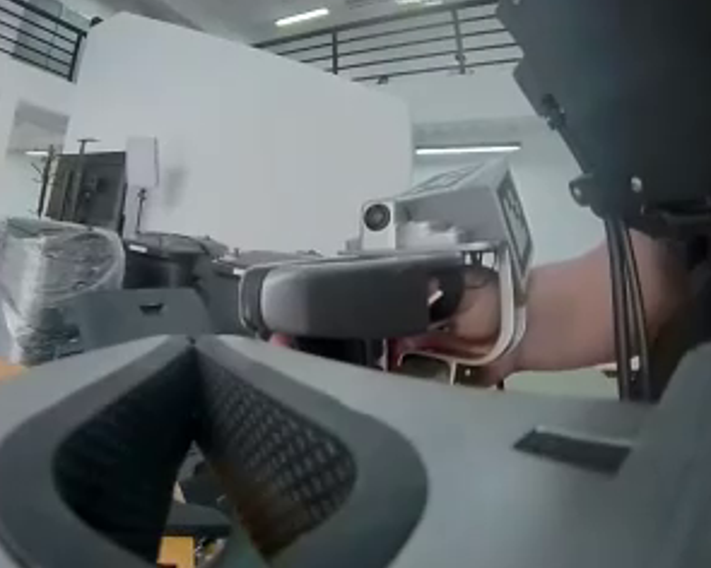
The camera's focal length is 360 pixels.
How far from the camera would you say the spot at (x=300, y=186) is in m? A rough figure will do. Number only.
=> 3.2
How far are the spot at (x=102, y=123) and the spot at (x=256, y=56) from each other in m? A rough figure will do. Number only.
=> 2.7
Of the spot at (x=102, y=123) and the spot at (x=220, y=71), which one is farther from the camera?
=> spot at (x=102, y=123)
